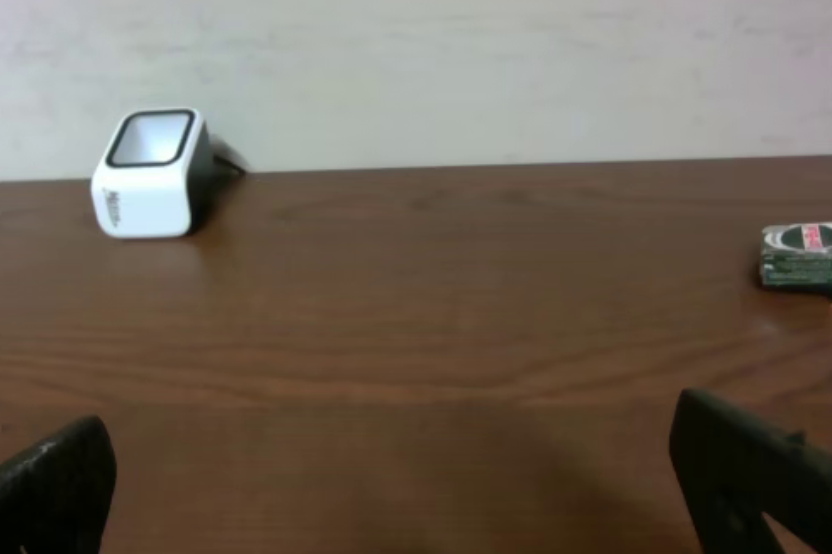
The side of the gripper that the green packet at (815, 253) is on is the right.
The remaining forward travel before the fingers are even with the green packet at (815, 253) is 26.4 cm.
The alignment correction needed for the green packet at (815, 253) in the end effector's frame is 29.4 cm to the right and 8.2 cm down.
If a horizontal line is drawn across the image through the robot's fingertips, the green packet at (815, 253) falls above it.
